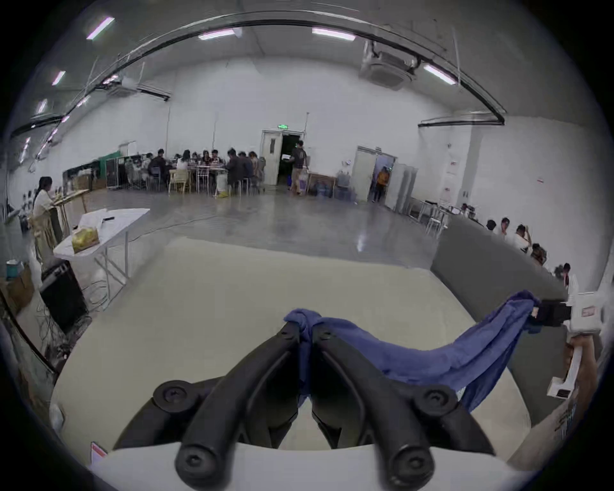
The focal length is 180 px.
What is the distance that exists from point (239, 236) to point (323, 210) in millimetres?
2706

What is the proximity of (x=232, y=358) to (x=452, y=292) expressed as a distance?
4.504 feet

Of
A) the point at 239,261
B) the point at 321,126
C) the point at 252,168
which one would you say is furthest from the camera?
the point at 321,126

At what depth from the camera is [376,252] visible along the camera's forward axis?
2876 mm

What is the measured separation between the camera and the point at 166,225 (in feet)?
7.79

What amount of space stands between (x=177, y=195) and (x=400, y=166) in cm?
739.0

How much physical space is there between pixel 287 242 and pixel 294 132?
5.19m

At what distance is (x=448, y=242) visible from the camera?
1.09m

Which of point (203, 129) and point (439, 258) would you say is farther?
point (203, 129)

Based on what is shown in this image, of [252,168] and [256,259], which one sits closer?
[256,259]

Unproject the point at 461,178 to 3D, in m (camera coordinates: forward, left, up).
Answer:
(5.231, -6.219, 2.722)

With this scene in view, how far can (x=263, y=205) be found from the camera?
4.19 metres

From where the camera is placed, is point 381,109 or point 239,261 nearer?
point 239,261

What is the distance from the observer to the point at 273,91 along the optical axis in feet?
16.41

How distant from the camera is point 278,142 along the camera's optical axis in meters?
6.05

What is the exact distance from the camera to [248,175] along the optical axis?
14.863 ft

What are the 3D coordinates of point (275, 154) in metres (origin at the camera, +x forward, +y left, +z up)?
(6.227, 1.206, 3.479)

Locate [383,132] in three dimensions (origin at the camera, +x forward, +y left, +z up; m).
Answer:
(5.808, -2.999, 4.464)

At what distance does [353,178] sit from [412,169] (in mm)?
2320

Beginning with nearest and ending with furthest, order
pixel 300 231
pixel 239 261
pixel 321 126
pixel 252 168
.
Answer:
1. pixel 239 261
2. pixel 300 231
3. pixel 252 168
4. pixel 321 126

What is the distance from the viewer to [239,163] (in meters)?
4.04

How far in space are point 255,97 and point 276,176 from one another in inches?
129.54

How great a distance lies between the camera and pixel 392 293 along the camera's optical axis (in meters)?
0.94
